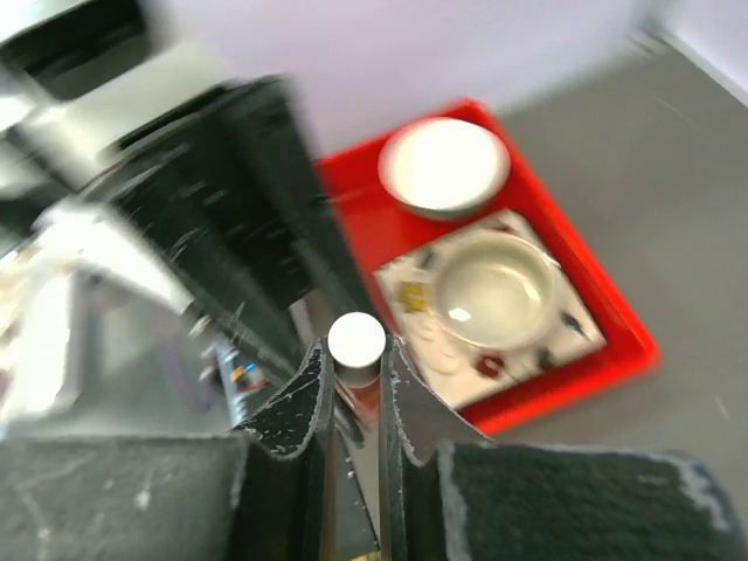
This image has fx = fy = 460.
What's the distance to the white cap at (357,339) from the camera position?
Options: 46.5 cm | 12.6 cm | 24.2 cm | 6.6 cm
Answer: 12.6 cm
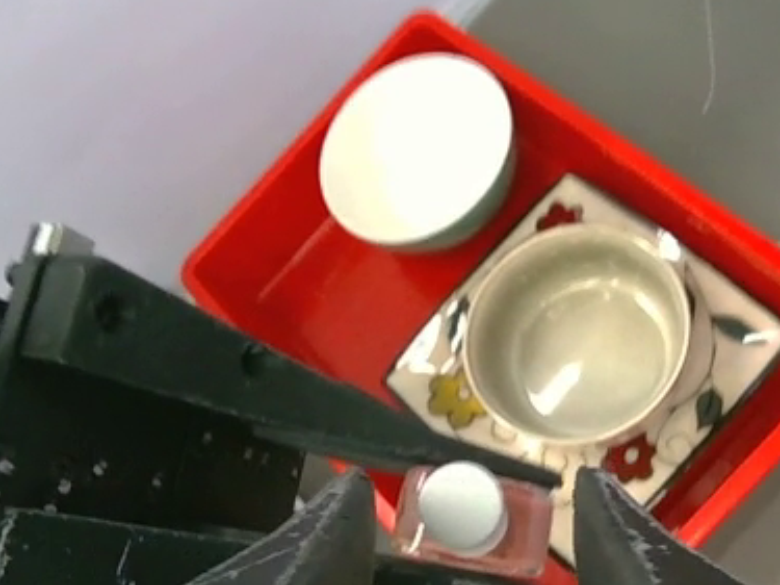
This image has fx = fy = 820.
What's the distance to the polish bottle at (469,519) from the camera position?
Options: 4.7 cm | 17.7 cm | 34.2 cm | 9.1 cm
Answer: 17.7 cm
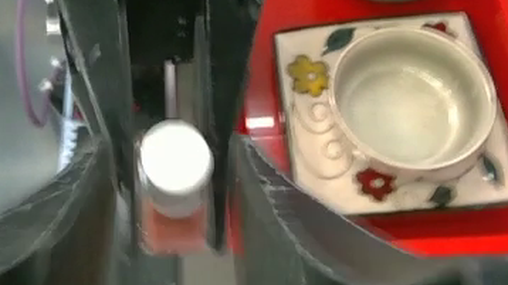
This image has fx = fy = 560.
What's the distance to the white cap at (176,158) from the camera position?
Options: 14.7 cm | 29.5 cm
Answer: 14.7 cm
